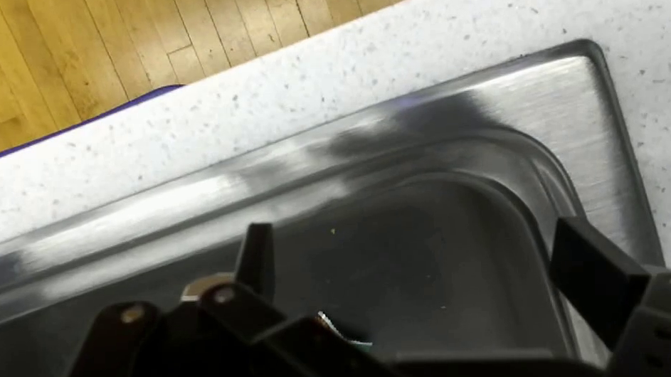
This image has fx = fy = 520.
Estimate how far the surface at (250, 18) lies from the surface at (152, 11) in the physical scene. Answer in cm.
20.4 cm
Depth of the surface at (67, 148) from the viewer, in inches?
9.8 in
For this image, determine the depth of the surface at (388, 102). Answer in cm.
24.1 cm
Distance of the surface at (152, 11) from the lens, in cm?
105.9 cm
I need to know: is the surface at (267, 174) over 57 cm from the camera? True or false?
false
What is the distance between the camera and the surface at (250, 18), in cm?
106.0 cm
